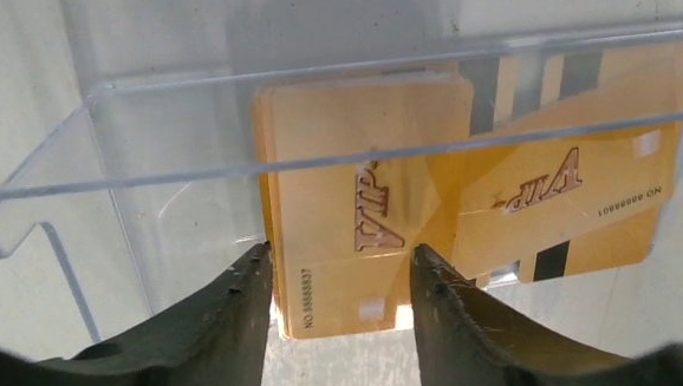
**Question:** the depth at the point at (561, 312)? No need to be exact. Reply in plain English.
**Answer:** The range from the camera to the point at (561, 312) is 212 millimetres.

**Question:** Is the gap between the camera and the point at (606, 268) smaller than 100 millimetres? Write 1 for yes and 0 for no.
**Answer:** 0

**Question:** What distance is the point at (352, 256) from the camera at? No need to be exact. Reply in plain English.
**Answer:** The range from the camera to the point at (352, 256) is 158 millimetres.

